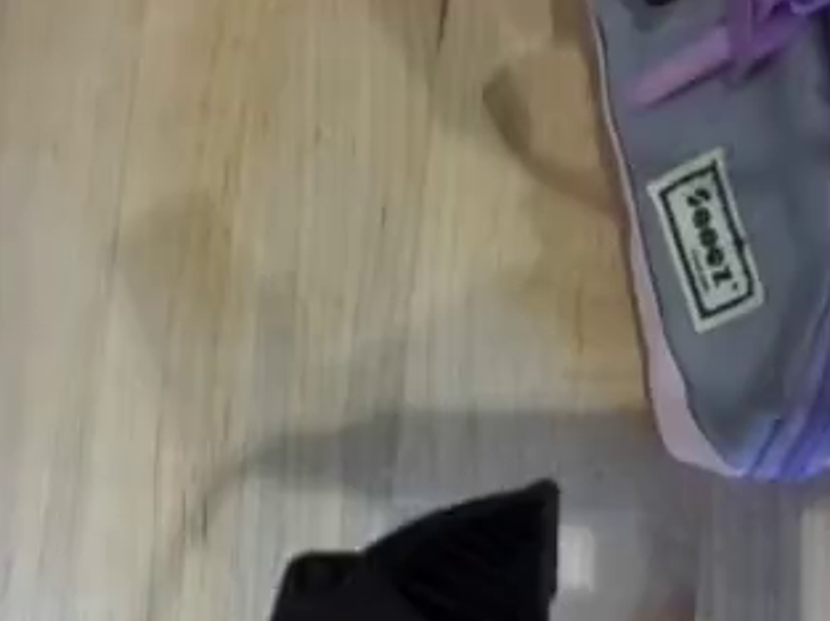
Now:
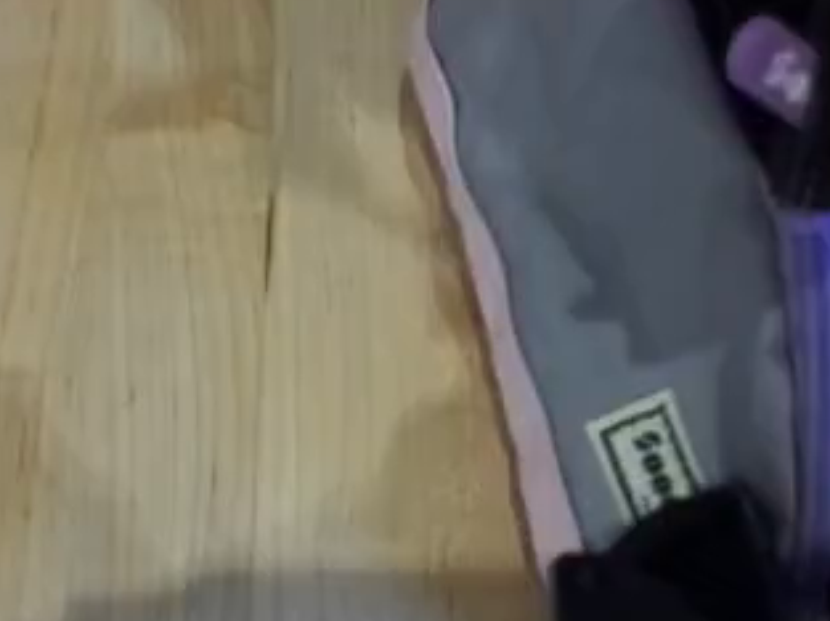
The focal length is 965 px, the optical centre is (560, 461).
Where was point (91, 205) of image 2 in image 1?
out of view
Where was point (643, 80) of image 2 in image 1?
out of view
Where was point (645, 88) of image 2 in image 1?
out of view
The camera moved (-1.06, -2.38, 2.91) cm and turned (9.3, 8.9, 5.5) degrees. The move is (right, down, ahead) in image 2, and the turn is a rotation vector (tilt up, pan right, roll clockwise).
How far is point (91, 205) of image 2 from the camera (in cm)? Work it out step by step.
In image 1: out of view, so can't triangulate
Estimated depth ≈ 27.1 cm
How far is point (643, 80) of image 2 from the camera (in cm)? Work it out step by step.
In image 1: out of view, so can't triangulate
Estimated depth ≈ 20.1 cm
